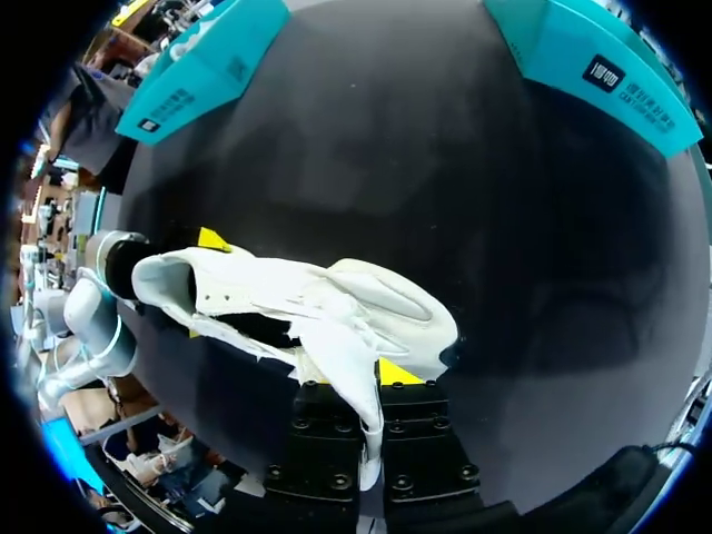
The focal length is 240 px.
1. What's the distance to the spot at pixel column 346, row 394 from the camera position?
3.1 inches.
2. How far does the spot at pixel column 413, row 254 lie from the point of view of this shot?
8.0 inches.
3. How far does the spot at pixel column 441, row 335 sit from the spot at pixel column 478, row 175?
5.9 inches.
4. Distance from camera to the spot at pixel column 455, row 134 minus distance to the spot at pixel column 441, row 335: what is it?
1.7 inches.
5. In this image, is the spot at pixel column 186, row 159 over 6.2 inches away from the camera? True or false?
True.
